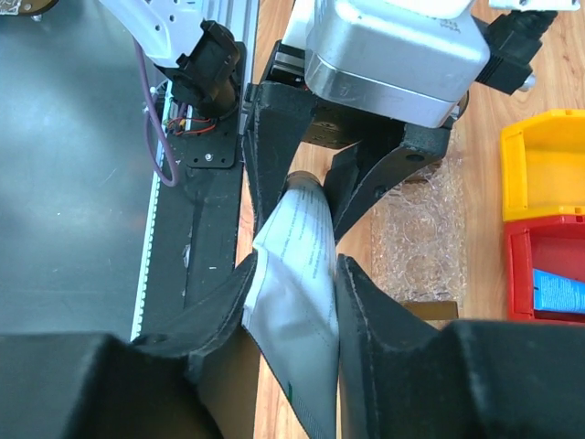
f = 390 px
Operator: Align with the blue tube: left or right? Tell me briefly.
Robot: Right, no doubt.
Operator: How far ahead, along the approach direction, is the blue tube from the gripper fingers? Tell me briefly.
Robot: Roughly 5.0 inches ahead of the tips.
